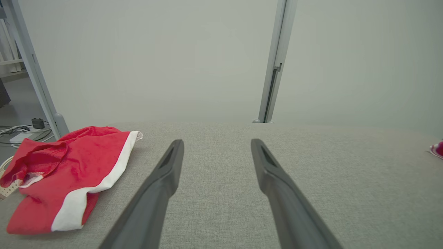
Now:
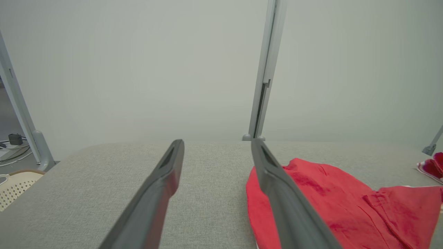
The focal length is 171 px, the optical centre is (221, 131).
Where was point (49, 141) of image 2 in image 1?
[69, 124]
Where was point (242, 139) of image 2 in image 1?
[252, 122]
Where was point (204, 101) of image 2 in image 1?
[215, 85]
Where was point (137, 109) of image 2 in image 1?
[150, 93]
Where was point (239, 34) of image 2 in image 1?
[250, 16]
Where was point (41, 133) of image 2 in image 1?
[61, 116]
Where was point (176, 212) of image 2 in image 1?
[186, 177]
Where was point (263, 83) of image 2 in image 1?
[274, 68]
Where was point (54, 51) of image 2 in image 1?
[72, 36]
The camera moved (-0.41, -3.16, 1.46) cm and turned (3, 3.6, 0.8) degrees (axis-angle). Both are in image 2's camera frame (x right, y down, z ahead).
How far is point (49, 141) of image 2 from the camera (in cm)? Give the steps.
In image 1: (69, 124)
Lens distortion: too large to triangulate
Depth by eye ≈ 76.8 cm
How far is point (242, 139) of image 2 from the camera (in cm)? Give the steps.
In image 1: (252, 122)
Lens distortion: small
Without the rotation = (252, 122) rotated by (-3, -3.6, -0.8) degrees = (241, 131)
Parallax in y = 131 - 139 = -8 px, too small to triangulate
Depth by eye ≈ 84.6 cm
